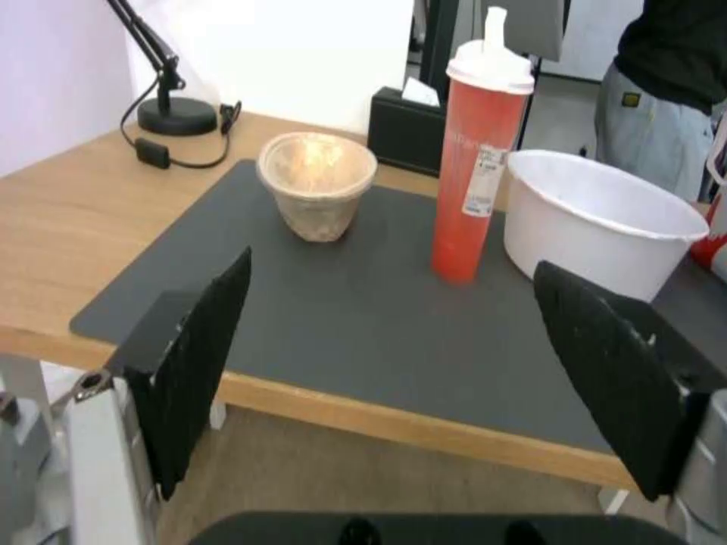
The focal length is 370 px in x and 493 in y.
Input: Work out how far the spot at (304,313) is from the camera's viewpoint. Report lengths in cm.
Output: That's 35.8 centimeters.
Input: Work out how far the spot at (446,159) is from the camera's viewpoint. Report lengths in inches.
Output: I'd estimate 15.7 inches.
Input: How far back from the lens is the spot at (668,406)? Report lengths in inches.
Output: About 3.0 inches.
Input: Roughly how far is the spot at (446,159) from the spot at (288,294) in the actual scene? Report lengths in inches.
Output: roughly 7.8 inches
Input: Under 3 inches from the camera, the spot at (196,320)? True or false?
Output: false
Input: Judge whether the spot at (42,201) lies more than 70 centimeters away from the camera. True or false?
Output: false
